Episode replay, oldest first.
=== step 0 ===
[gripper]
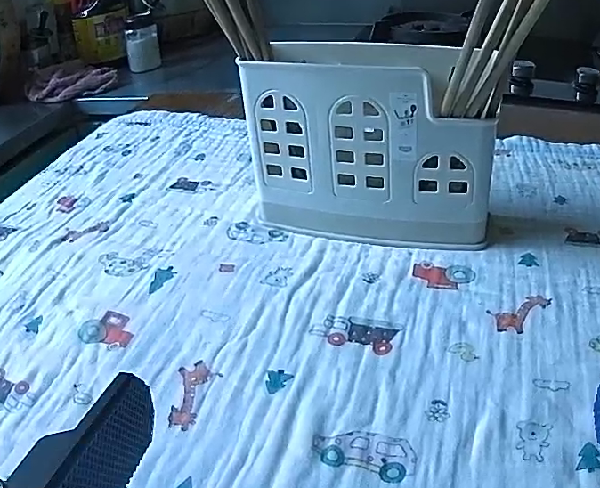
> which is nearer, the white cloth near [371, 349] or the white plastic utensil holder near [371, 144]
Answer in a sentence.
In the comparison between the white cloth near [371, 349] and the white plastic utensil holder near [371, 144], the closer to the camera is the white cloth.
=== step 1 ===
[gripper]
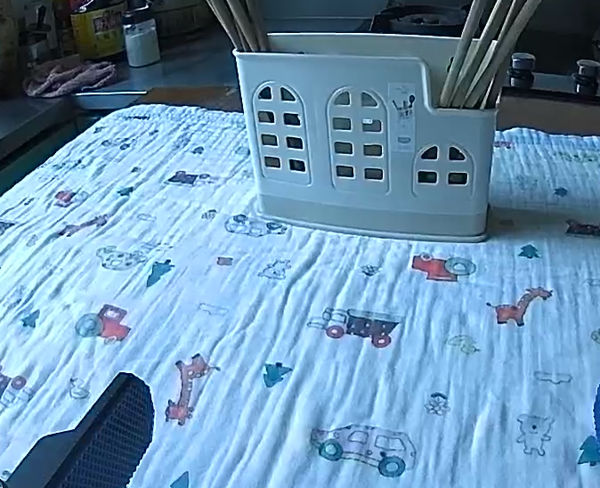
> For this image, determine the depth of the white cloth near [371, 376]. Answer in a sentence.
The white cloth near [371, 376] appears at a camera distance of 30.3 cm.
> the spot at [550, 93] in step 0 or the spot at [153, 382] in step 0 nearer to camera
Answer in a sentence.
For the spot at [550, 93] in step 0 versus the spot at [153, 382] in step 0, closer to the camera is the spot at [153, 382] in step 0.
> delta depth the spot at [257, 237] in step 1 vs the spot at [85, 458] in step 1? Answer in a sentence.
Subtracting the depth of the spot at [85, 458] in step 1 from that of the spot at [257, 237] in step 1 gives 35.8 cm.
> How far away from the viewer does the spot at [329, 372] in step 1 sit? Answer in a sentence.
The spot at [329, 372] in step 1 is at a depth of 30.9 cm.
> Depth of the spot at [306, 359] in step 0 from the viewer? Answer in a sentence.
In camera coordinates, the spot at [306, 359] in step 0 has a depth of 32.8 cm.
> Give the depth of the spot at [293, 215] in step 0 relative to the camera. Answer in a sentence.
From where the picture was taken, the spot at [293, 215] in step 0 is about 44.8 cm away.
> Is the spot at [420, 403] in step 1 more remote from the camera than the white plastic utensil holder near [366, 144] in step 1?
no
